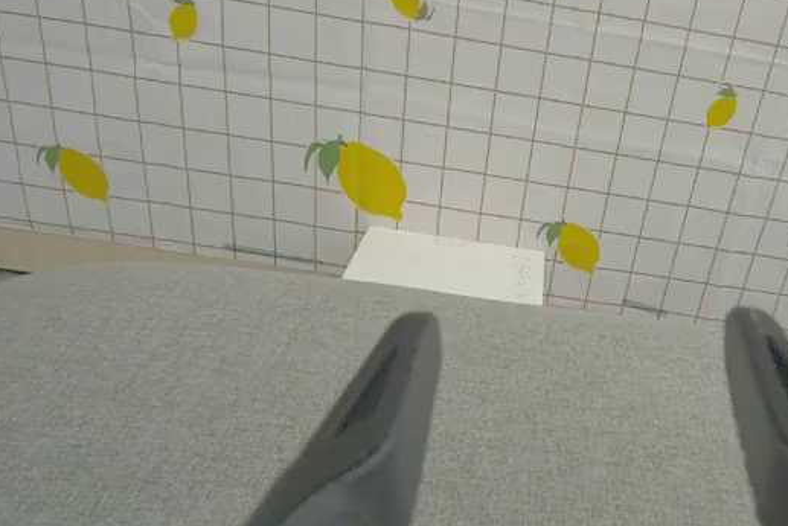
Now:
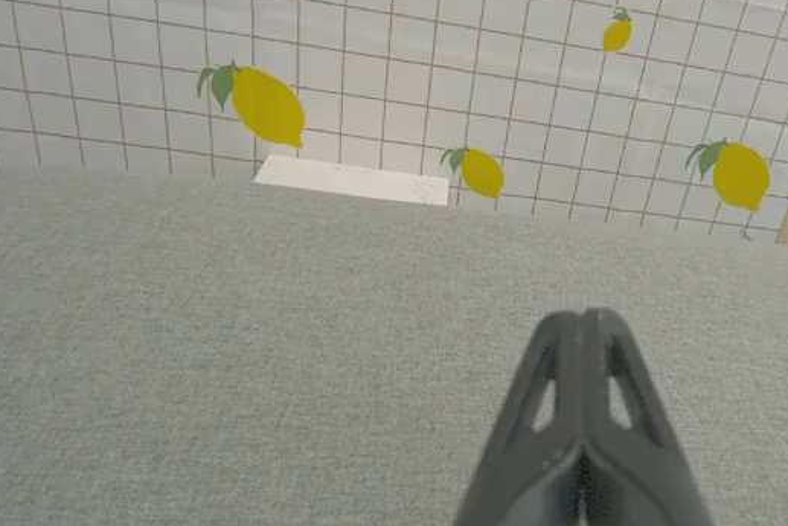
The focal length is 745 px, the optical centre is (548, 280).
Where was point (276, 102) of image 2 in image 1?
[380, 176]
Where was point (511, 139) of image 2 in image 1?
[609, 213]
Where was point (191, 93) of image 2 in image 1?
[298, 167]
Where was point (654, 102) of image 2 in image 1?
[758, 178]
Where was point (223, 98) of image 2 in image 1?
[328, 171]
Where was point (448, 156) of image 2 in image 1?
[545, 229]
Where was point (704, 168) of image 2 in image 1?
out of view
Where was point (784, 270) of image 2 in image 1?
out of view
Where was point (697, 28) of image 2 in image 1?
out of view
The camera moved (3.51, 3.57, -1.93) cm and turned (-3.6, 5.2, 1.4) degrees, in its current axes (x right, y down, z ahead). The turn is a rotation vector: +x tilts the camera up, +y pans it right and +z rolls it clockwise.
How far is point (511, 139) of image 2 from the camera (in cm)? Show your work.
Same point in image 1: (609, 213)
Lens distortion: small
With the camera's turn undone = (609, 213) rotated by (3.6, -5.2, -1.4) degrees = (539, 165)
Shift in x = 539 - 511 = 28 px
Pixels from centre = 539 - 548 = -9 px
Depth = (focal length × move right - pixels from centre × move ahead) / shift = (745 × 3.51 - (-9) × (-1.93)) / 28 = (2614.95 - 17.37) / 28 = 2597.58 / 28 = 92.8 cm
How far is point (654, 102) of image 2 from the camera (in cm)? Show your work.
Same point in image 1: (758, 178)
Lens distortion: small
With the camera's turn undone = (758, 178) rotated by (3.6, -5.2, -1.4) degrees = (685, 128)
Shift in x = 685 - 654 = 31 px
Pixels from centre = 685 - 548 = 137 px
Depth = (focal length × move right - pixels from centre × move ahead) / shift = (745 × 3.51 - 137 × (-1.93)) / 31 = (2614.95 - (-264.41)) / 31 = 2879.36 / 31 = 92.9 cm
